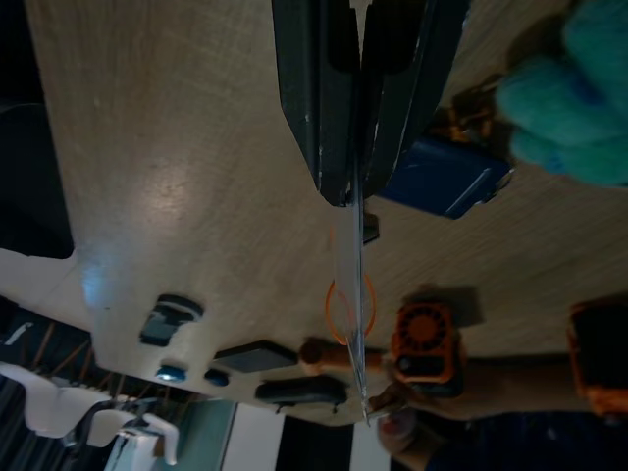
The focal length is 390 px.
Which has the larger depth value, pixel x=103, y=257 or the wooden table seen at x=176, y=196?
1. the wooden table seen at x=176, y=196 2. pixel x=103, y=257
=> 2
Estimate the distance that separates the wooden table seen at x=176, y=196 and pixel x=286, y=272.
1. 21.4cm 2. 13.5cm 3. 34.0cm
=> 2
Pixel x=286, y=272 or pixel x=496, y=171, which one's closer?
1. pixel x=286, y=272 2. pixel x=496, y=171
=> 2
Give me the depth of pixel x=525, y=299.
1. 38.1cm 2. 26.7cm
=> 1
